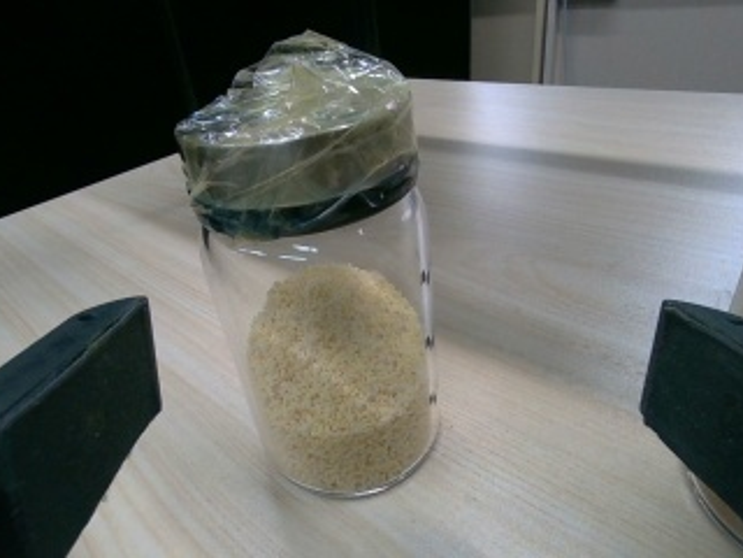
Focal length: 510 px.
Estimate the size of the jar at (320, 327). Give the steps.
True span ≈ 12.4 cm
Edge pixels: (283, 41), (343, 495)
Apparent span = √((343 − 283)² + (495 − 41)²) = 458 px
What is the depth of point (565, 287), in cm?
22.7
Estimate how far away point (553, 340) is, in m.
0.199
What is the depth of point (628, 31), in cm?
143.9
